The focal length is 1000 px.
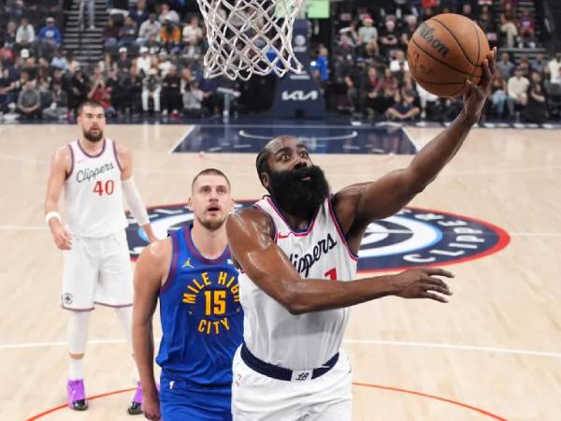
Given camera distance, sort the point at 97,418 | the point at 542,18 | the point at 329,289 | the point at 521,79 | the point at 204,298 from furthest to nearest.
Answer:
the point at 542,18 → the point at 521,79 → the point at 97,418 → the point at 204,298 → the point at 329,289

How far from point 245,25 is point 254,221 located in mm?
2641

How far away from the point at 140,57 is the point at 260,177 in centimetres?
1948

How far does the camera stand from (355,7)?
26938 mm

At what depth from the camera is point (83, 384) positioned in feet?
21.1

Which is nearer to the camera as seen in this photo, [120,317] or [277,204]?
[277,204]

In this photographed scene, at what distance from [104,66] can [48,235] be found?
12.3 m

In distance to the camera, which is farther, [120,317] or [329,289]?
[120,317]

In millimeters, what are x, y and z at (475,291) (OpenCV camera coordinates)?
(1742, 723, 8969)

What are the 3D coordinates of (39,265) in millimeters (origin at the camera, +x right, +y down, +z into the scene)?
(-2356, 535, 9820)

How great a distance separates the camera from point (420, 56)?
395 cm

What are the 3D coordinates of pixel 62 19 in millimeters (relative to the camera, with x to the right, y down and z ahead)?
(-5881, -5150, 27031)

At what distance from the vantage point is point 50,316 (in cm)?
816

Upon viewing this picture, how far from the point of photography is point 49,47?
24.3 m

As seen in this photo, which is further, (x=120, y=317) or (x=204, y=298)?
(x=120, y=317)

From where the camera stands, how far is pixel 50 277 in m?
9.38

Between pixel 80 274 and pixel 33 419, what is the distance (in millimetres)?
981

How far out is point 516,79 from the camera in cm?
2233

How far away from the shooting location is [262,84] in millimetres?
23891

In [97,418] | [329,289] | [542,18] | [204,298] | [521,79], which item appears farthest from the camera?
[542,18]

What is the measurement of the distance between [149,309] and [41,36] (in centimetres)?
2178

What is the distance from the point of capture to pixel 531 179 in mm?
14859

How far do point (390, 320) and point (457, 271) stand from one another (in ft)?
5.56
